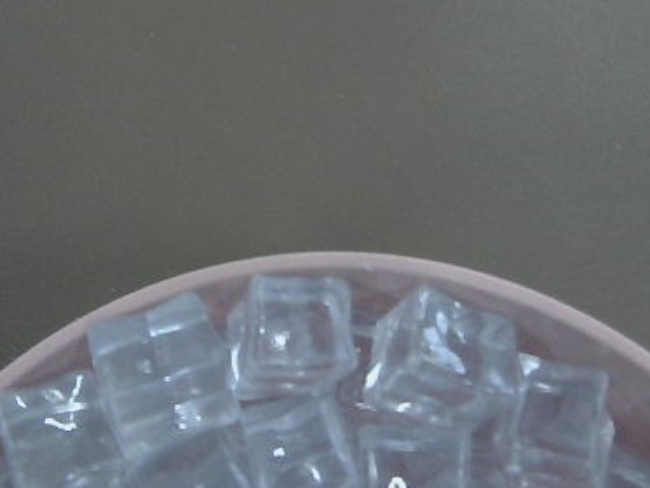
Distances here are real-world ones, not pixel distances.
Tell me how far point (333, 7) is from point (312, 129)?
0.05 metres

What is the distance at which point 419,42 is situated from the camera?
0.28 meters

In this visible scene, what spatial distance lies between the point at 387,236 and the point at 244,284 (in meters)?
0.11

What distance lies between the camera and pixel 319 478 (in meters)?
0.16

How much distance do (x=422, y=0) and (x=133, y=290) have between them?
14.4 centimetres

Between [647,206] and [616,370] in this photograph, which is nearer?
[616,370]

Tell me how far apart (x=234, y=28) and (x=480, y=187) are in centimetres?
10.5

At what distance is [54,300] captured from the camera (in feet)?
0.87

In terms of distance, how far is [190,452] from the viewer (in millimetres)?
163

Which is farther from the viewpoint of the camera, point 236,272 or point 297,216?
point 297,216

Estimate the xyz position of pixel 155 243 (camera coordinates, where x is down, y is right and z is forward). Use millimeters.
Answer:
(0, -56, 268)

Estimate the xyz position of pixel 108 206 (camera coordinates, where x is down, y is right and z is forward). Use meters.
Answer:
(-0.013, -0.073, 0.272)

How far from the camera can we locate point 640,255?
262 mm

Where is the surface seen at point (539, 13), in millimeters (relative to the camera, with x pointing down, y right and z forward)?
(-82, 76, 286)

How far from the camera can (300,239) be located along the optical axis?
0.876 feet

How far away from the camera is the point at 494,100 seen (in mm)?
278

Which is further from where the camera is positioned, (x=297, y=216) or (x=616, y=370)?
(x=297, y=216)

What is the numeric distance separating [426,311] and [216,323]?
0.04m

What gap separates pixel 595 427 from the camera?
16.5 centimetres

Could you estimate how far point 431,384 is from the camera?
0.17 metres

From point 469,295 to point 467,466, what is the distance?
3.4 cm
